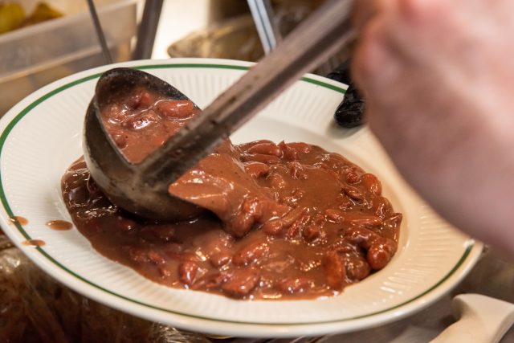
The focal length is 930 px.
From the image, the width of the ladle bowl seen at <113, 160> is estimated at 78 mm.
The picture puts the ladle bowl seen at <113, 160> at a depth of 468 mm.
